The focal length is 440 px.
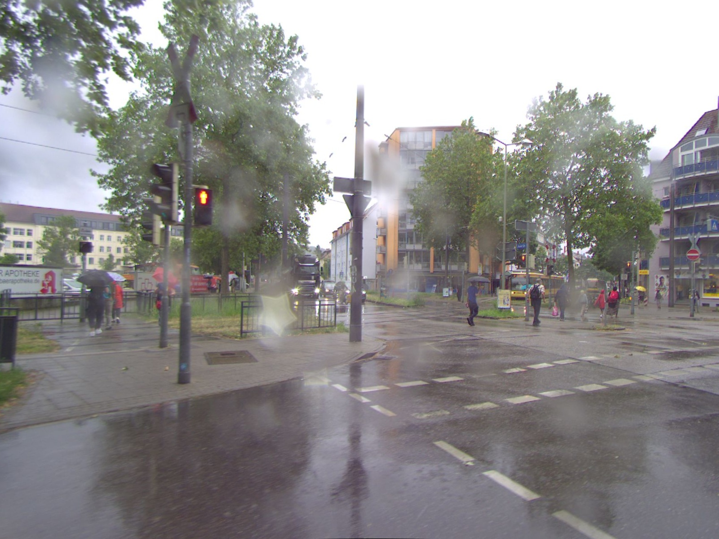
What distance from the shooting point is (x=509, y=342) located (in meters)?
10.4

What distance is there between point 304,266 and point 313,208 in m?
6.67

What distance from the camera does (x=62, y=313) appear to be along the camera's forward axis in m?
17.0

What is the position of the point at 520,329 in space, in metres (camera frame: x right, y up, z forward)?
(4.76, -1.72, 12.86)

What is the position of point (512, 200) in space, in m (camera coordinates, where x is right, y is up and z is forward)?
(10.35, 4.50, 29.47)

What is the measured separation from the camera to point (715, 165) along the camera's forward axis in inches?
1506

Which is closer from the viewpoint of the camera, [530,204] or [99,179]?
[99,179]

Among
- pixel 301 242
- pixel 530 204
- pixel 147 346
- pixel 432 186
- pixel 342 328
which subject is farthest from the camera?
pixel 432 186

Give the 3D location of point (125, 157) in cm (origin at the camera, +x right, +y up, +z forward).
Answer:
(-1095, 504, 2118)

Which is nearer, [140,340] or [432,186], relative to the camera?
[140,340]

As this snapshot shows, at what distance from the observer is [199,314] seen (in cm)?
1792

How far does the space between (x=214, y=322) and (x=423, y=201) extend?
134 ft

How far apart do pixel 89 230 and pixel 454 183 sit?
117ft

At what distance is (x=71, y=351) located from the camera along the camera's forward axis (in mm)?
9198

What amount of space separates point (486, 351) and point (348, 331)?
13.0 ft

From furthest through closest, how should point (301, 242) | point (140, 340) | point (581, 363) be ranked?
point (301, 242) > point (140, 340) > point (581, 363)

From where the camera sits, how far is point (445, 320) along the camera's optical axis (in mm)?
16467

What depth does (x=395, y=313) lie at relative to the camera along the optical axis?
49.3 metres

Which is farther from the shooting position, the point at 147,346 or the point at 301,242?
the point at 301,242

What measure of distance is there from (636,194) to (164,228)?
31260mm

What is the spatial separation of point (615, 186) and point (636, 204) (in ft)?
7.08

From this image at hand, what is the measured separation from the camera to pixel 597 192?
33.7 m

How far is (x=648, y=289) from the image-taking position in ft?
144
